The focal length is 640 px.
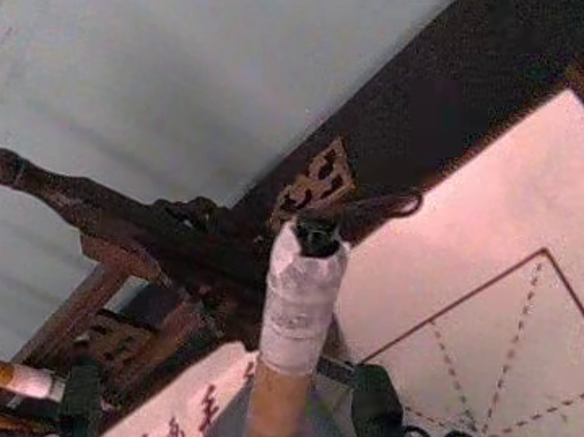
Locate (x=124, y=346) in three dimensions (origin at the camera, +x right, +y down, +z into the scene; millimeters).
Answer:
(-79, 61, 298)

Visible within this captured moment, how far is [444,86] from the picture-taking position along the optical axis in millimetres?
309

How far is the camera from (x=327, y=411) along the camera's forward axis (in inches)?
8.23

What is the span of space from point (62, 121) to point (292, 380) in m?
0.25

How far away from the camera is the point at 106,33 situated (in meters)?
0.30

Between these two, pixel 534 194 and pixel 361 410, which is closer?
pixel 361 410

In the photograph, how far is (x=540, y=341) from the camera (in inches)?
9.07

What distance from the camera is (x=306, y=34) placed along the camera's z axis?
33.1cm

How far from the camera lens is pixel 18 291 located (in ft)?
1.45

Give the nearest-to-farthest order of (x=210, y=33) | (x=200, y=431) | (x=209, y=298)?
(x=209, y=298), (x=210, y=33), (x=200, y=431)

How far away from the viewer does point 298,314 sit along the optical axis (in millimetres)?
141

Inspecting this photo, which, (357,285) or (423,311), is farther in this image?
(357,285)

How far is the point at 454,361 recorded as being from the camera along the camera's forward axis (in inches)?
9.90

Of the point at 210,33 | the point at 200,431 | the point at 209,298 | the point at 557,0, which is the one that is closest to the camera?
the point at 209,298

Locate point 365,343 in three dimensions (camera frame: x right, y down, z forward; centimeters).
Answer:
(3.0, 5.4, 28.6)

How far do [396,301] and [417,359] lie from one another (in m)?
0.03

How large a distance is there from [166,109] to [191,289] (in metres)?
0.14

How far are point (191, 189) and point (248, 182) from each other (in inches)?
1.42

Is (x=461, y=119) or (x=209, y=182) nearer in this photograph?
(x=461, y=119)

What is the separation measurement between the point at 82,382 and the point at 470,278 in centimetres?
16.0

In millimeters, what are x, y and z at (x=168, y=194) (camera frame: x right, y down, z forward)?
(-78, -15, 397)

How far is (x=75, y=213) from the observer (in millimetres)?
226

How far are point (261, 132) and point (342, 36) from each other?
7.3 cm
